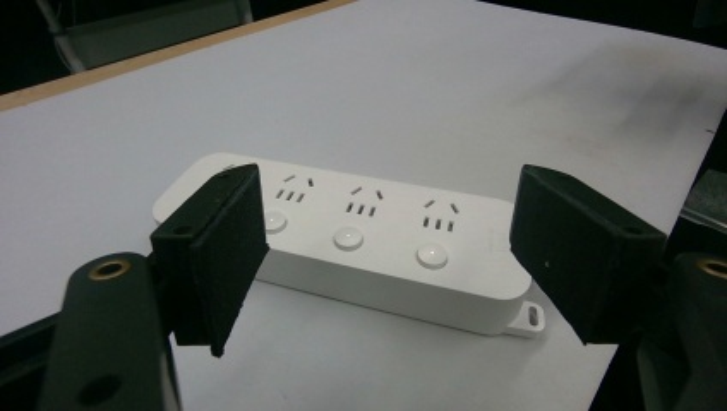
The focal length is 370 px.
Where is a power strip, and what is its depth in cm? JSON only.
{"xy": [395, 247], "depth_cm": 18.4}
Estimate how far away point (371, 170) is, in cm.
28.0
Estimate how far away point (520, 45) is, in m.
0.46
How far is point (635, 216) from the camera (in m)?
0.08
